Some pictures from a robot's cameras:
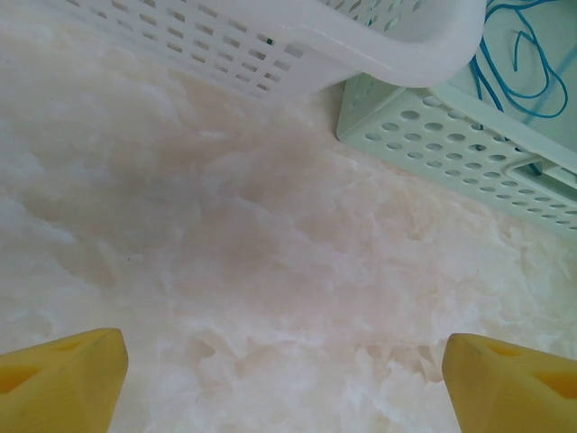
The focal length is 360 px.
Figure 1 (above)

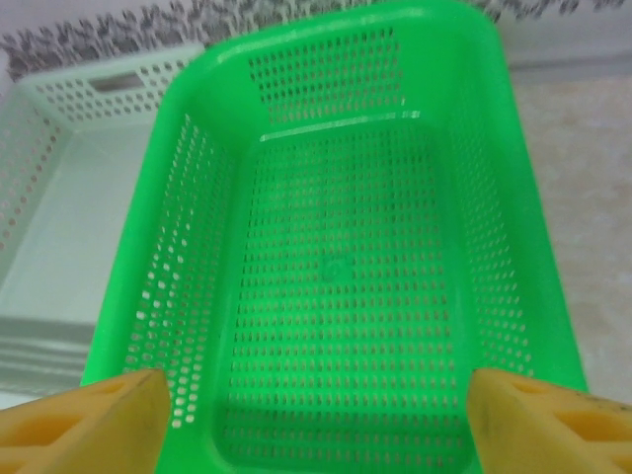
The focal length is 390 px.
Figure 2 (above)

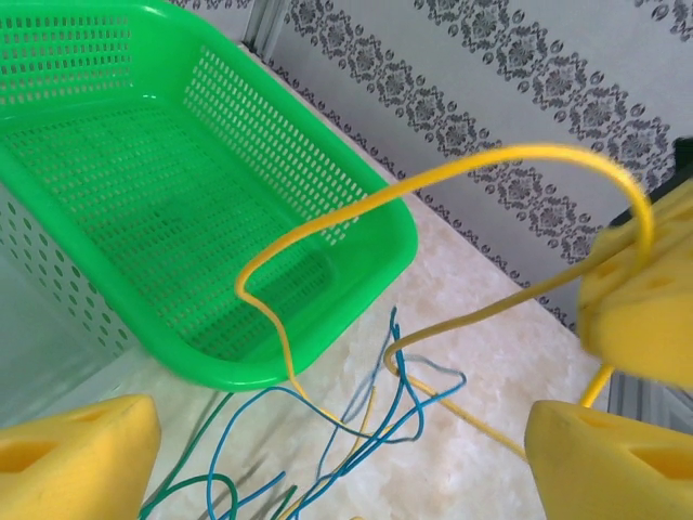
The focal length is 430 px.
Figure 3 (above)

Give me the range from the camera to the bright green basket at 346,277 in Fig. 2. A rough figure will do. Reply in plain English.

31 centimeters from the camera.

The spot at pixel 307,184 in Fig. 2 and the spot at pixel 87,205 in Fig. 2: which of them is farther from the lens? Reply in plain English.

The spot at pixel 87,205 in Fig. 2 is the more distant one.

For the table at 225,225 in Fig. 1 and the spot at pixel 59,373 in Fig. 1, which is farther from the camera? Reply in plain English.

The table at 225,225 in Fig. 1 is the farther one.

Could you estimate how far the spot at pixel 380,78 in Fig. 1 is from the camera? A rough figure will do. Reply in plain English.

Somewhere near 10 centimeters.

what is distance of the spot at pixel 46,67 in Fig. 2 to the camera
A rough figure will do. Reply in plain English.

About 49 centimeters from the camera.

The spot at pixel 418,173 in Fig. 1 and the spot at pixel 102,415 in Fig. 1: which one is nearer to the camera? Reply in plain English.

That would be the spot at pixel 102,415 in Fig. 1.

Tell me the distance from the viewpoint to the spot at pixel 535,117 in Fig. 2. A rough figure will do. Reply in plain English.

I'd estimate 33 centimeters.

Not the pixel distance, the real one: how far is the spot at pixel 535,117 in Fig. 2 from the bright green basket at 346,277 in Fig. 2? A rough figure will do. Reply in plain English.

Looks like 22 centimeters.

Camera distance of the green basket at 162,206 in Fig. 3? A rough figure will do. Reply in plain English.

About 39 centimeters.

